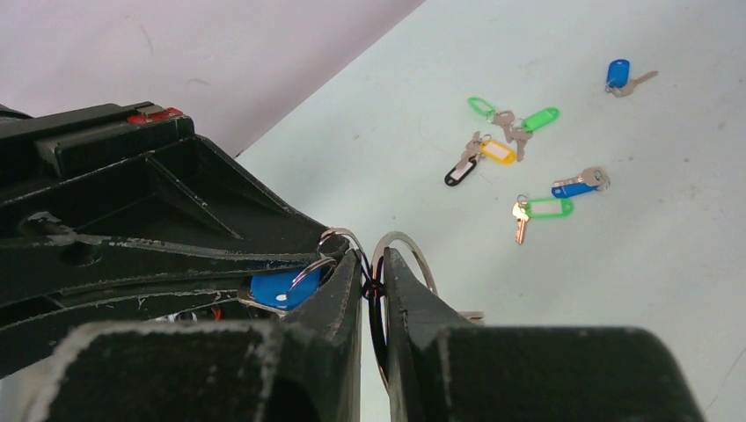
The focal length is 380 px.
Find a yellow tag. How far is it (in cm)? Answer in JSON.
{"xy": [493, 149], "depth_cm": 48.0}
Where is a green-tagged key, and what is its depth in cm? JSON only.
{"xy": [539, 119], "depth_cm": 47.6}
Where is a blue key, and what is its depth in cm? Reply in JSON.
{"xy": [574, 189], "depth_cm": 41.3}
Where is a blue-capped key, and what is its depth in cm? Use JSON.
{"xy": [618, 75], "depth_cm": 45.8}
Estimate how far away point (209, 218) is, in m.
0.14
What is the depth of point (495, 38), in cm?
58.3
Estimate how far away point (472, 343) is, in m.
0.04
